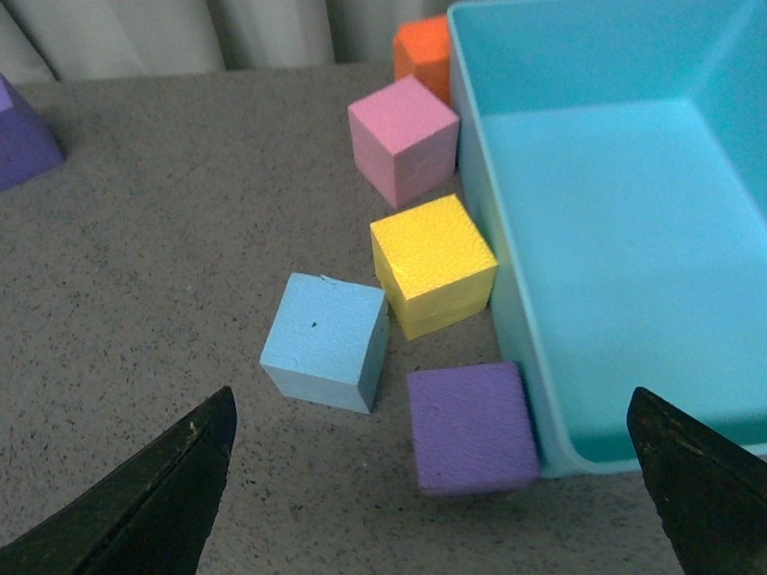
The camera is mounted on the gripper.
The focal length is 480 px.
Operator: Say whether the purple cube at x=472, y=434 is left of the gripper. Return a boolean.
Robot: False
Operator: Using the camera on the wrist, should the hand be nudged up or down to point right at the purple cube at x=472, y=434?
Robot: It's down.
